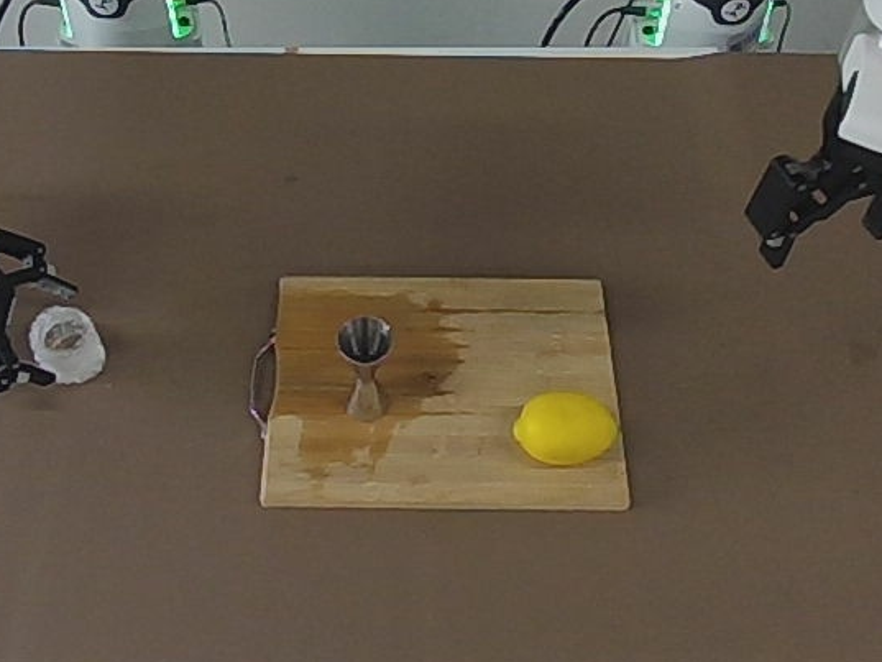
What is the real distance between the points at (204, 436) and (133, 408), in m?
0.076
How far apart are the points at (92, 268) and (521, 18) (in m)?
1.234
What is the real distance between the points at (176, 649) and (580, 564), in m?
0.349
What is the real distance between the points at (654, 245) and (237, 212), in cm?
45.2
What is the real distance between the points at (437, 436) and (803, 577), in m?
0.338
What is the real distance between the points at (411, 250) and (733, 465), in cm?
38.3
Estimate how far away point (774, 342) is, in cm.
100.9
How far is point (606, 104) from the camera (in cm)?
120.5
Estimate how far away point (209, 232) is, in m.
1.080
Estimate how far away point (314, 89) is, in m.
1.209
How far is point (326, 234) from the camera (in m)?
1.084
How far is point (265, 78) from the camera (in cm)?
122.2
